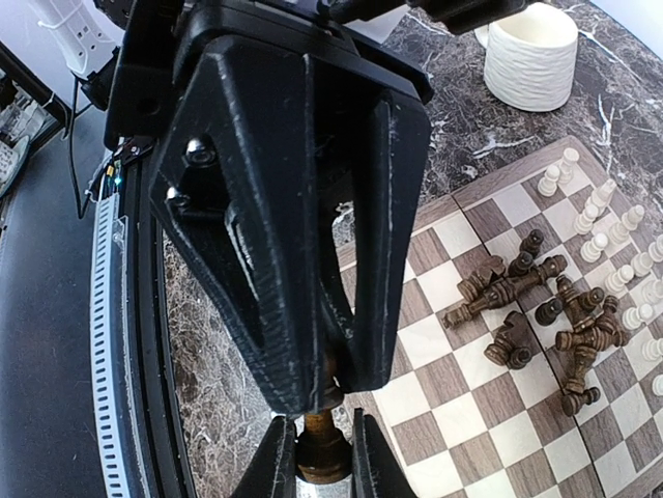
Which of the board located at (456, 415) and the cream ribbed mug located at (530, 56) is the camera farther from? the cream ribbed mug
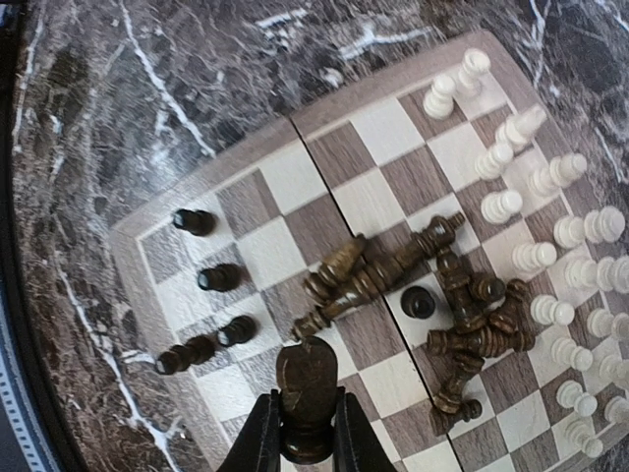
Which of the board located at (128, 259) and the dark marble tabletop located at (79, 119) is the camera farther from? the dark marble tabletop
